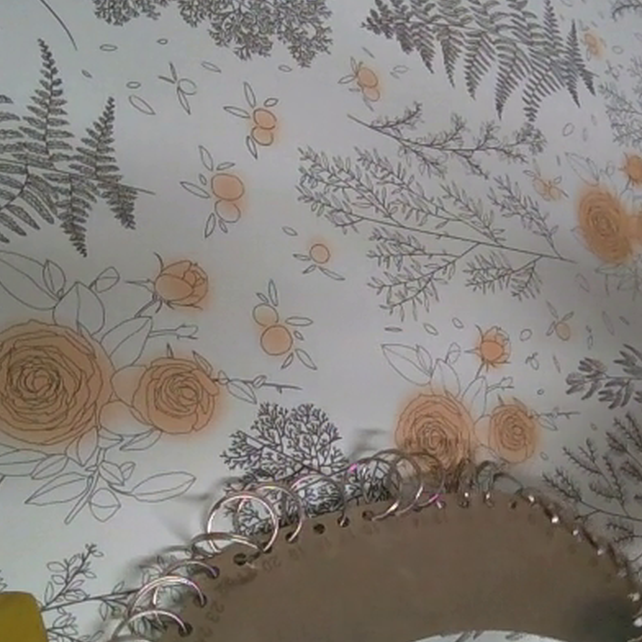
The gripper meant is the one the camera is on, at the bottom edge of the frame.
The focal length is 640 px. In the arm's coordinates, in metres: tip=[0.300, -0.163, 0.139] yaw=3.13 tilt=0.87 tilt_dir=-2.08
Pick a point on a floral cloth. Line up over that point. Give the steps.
Floral cloth: at (171, 246)
Where the gripper would land: (161, 597)
Gap right in the image ≈ -0.006 m
Gap up in the image ≈ 0.118 m
Image right, in the arm's axes = (cos(yaw), sin(yaw)) = (cos(3.13), sin(3.13)) = (-1.000, 0.012)
Image up, in the arm's axes = (-sin(yaw), cos(yaw)) = (-0.012, -1.000)
Move = gap right * image right + gap up * image up = -0.006 * (-1.000, 0.012) + 0.118 * (-0.012, -1.000) = (0.005, -0.118) m
New position = tip + move = (0.300, -0.163) + (0.005, -0.118) = (0.305, -0.281) m
Length of the move = sqrt(0.005^2 + (-0.118)^2) = 0.118 m
Lined up before moving (within 0.02 m)? 0.118 >= 0.02, so no
